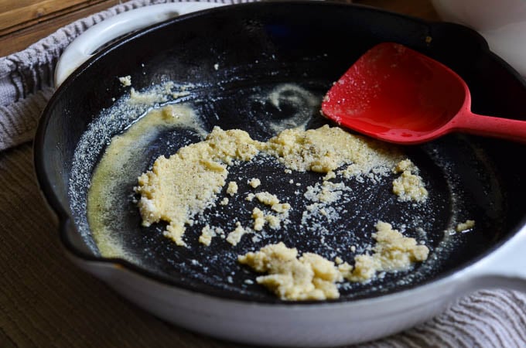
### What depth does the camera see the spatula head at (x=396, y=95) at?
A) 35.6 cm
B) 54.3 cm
B) 54.3 cm

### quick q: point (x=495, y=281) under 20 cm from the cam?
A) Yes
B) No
B) No

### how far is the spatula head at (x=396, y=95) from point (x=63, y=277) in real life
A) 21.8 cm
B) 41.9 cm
A) 21.8 cm

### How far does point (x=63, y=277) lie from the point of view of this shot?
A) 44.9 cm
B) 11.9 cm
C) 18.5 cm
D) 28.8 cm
A) 44.9 cm

